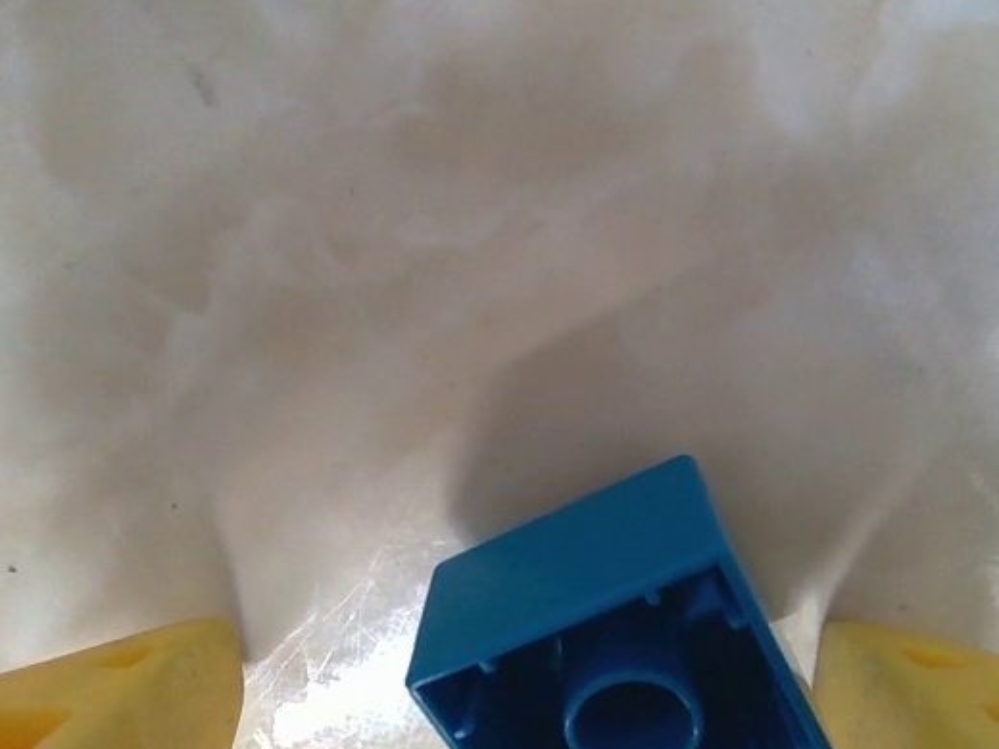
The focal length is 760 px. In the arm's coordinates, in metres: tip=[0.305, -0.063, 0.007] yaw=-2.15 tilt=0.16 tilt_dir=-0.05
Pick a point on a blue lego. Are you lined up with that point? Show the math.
Blue lego: pixel (602, 671)
Going straight down, the gripper lands at: (528, 656)
Gap right in the picture ≈ 0.008 m
Gap up in the picture ≈ 0.015 m
Picture right, in the arm's axes = (cos(yaw), sin(yaw)) = (cos(-2.15), sin(-2.15)) = (-0.547, -0.837)
Picture up, in the arm's axes = (-sin(yaw), cos(yaw)) = (0.837, -0.547)
Move = gap right × picture right + gap up × picture up = 0.008 × (-0.547, -0.837) + 0.015 × (0.837, -0.547) = (0.008, -0.015) m
Target = tip + move = (0.305, -0.063) + (0.008, -0.015) = (0.313, -0.078) m
Length of the move = √(0.008² + (-0.015)²) = 0.017 m
Lined up (within 0.02 m)? 0.017 < 0.02, so yes
